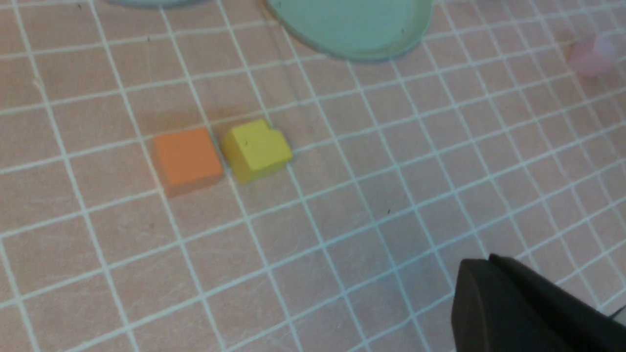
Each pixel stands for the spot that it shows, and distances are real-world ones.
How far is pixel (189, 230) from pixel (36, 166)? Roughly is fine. 0.10 metres
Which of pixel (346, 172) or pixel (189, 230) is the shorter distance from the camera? pixel (189, 230)
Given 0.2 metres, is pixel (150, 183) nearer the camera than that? nope
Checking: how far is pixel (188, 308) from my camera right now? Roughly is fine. 0.28 metres
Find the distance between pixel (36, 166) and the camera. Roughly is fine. 0.28 metres
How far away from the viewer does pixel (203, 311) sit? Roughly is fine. 0.28 metres
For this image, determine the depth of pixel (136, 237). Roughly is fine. 0.28 metres
